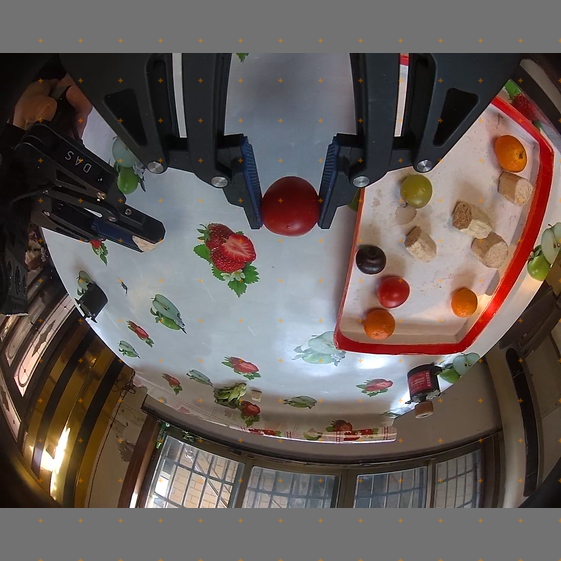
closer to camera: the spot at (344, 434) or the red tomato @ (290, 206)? The red tomato @ (290, 206)
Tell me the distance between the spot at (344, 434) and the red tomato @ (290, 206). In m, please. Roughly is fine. 0.55 m
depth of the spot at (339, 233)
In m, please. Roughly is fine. 0.19 m
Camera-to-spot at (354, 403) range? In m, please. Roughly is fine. 0.44 m
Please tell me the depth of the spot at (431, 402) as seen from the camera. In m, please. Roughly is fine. 0.26 m
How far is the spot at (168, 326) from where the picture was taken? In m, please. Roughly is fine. 0.35 m
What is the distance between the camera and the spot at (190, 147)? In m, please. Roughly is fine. 0.05 m
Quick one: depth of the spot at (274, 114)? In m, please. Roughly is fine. 0.13 m
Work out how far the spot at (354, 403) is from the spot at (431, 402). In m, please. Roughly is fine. 0.22 m
